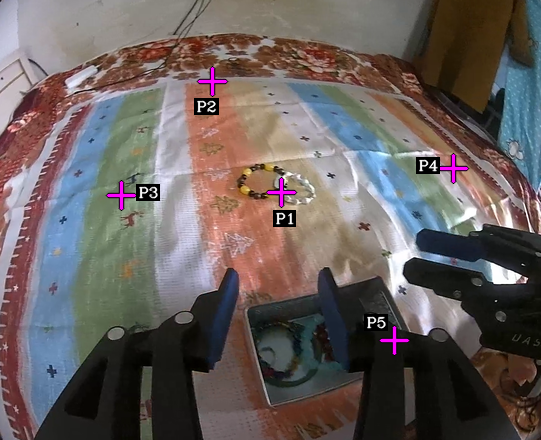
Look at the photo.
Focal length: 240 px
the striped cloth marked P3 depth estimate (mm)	318
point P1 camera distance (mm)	359
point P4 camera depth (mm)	531
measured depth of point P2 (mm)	614
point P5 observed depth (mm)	63
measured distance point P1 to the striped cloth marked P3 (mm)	258
